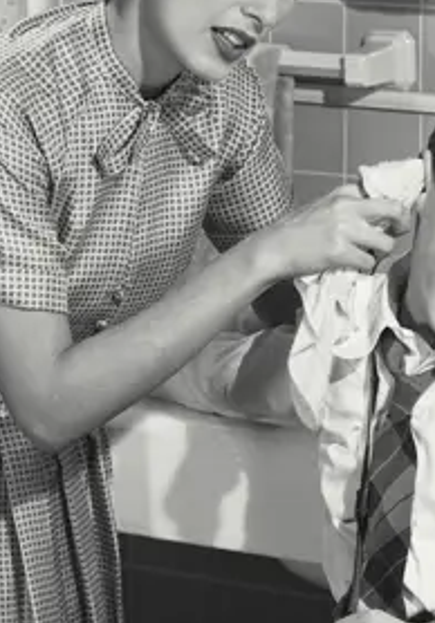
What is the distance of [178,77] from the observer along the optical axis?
2.05 meters

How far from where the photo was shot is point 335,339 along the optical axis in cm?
204

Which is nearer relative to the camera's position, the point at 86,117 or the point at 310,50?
the point at 86,117

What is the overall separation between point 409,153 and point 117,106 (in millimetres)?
861

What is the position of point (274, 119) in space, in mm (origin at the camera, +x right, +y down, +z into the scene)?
(72, -241, 2735)

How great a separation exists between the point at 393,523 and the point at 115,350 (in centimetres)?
32

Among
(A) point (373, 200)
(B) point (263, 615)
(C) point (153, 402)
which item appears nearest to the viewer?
(A) point (373, 200)

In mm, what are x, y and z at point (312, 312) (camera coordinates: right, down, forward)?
(90, 1, 2056)

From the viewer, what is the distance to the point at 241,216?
219 centimetres

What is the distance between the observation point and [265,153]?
7.18 ft

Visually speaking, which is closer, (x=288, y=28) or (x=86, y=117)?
(x=86, y=117)

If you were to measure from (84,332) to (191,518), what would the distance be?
432 mm

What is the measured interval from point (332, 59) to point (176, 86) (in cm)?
68

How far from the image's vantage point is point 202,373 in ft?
8.14

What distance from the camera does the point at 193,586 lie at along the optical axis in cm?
311

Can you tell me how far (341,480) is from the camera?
6.66 ft

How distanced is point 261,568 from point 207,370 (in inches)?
26.2

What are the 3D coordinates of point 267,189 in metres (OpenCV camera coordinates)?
(0.05, -0.12, 2.20)

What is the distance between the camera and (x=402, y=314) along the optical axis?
2032mm

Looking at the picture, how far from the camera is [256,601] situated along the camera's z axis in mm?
3076

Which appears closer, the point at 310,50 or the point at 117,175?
the point at 117,175

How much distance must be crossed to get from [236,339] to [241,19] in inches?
27.2

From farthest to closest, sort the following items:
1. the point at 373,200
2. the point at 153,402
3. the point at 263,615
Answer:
1. the point at 263,615
2. the point at 153,402
3. the point at 373,200
